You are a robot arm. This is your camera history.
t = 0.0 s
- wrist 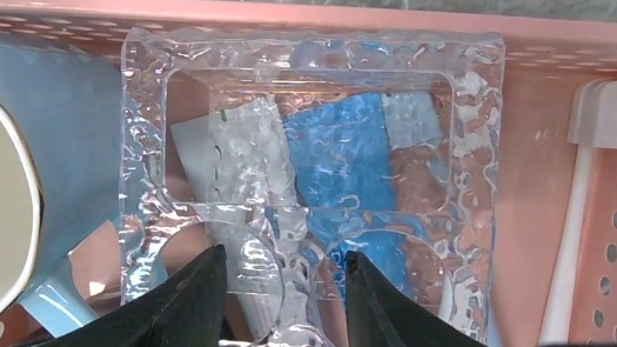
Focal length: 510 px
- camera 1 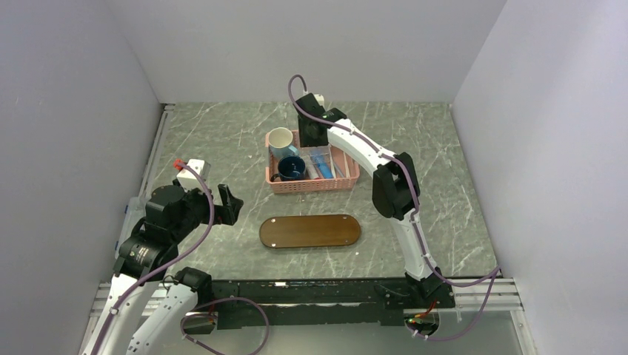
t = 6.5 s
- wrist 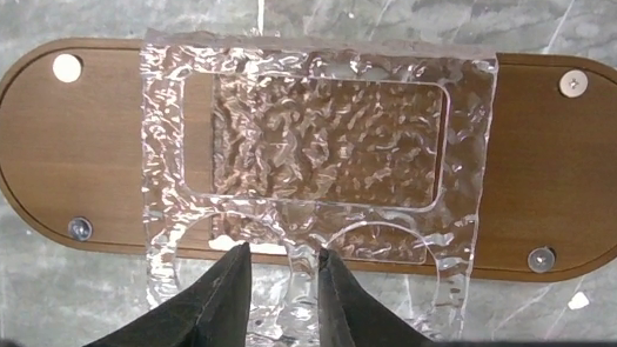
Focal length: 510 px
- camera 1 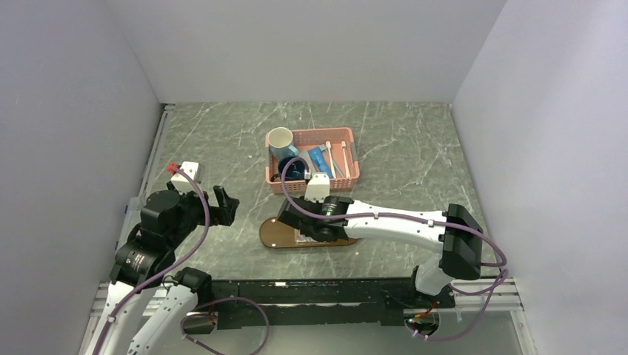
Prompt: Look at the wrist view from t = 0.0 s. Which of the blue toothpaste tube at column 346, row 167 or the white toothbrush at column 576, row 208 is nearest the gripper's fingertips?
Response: the blue toothpaste tube

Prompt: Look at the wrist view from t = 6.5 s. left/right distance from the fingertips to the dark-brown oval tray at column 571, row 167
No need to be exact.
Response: right by 0.12 m

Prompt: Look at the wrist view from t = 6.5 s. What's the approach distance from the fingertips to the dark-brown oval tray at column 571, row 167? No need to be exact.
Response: ~0.07 m

